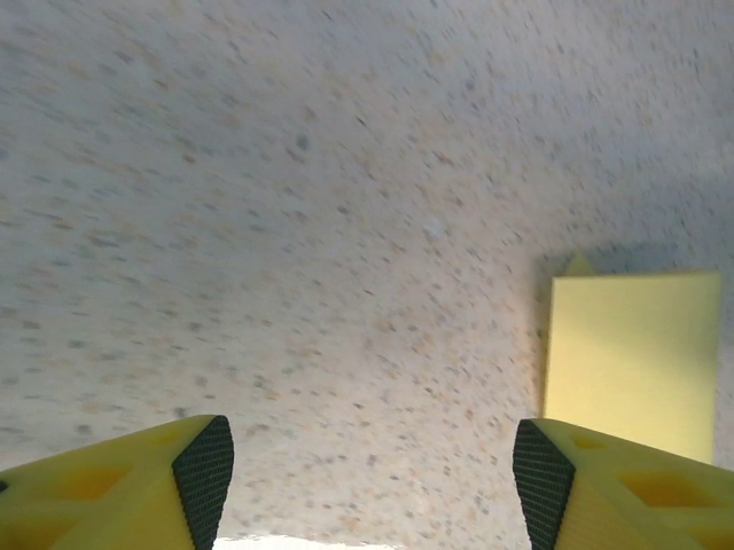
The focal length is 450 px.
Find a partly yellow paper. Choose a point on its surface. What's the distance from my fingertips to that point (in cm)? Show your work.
Where the fingertips would meet: pixel (372, 438), depth ≈ 9.3 cm
Partly yellow paper: pixel (633, 343), depth ≈ 19.6 cm
Forward = object depth - fingertip depth = 19.6 - 9.3 = 10.3 cm
Right of the fingertips ≈ 11.7 cm
Down from the fingertips ≈ -0.4 cm
Total distance = sqrt(forward^2 + right^2 + down^2) = sqrt(10.3^2 + 11.7^2 + (-0.4)^2) = 15.6 cm
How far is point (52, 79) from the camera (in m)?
0.14
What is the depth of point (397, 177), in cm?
18.4
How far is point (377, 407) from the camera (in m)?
0.17
